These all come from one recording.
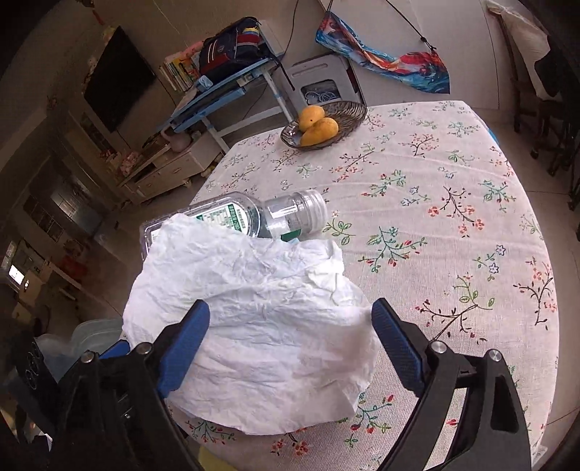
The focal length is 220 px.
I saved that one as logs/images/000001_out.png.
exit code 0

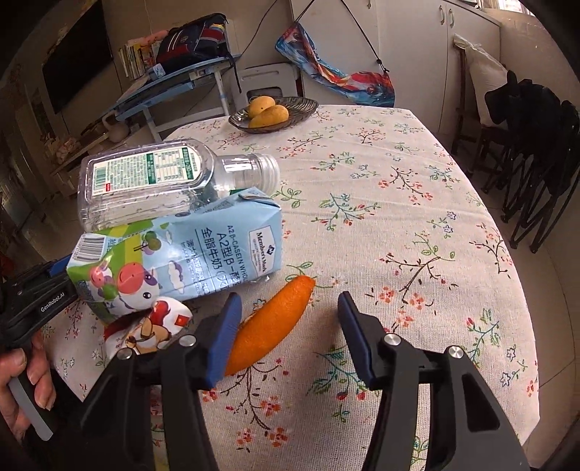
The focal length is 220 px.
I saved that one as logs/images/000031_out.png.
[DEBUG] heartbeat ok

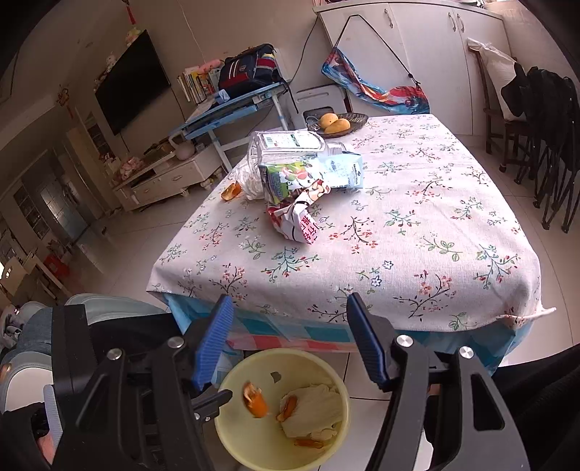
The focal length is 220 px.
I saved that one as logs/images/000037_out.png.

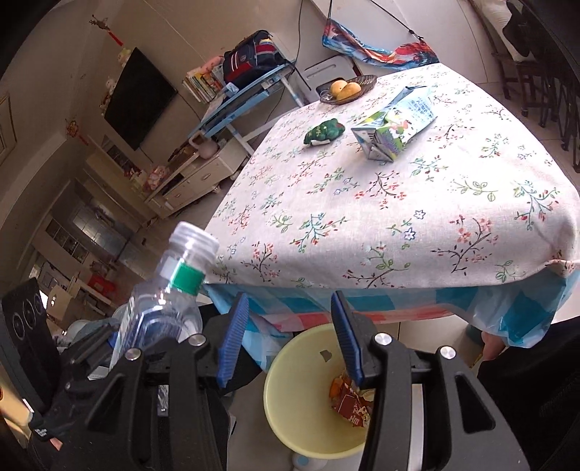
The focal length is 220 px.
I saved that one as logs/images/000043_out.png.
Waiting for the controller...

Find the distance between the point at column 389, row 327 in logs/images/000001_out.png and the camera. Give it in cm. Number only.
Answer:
8.7
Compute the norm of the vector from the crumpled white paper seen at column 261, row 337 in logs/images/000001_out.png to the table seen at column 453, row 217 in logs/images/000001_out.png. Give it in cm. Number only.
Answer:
17.3
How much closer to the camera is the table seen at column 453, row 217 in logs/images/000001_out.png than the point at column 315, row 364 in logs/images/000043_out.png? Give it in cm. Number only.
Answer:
24.3
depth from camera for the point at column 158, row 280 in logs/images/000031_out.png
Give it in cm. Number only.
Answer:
9.1
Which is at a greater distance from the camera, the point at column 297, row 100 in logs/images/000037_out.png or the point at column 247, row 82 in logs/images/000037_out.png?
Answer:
point at column 297, row 100 in logs/images/000037_out.png
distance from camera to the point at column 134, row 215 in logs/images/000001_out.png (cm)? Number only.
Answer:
225.8
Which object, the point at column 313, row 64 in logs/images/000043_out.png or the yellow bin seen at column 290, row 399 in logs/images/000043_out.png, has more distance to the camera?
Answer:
point at column 313, row 64 in logs/images/000043_out.png
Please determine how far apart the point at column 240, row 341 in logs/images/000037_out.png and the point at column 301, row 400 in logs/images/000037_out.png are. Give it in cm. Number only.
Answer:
22.6
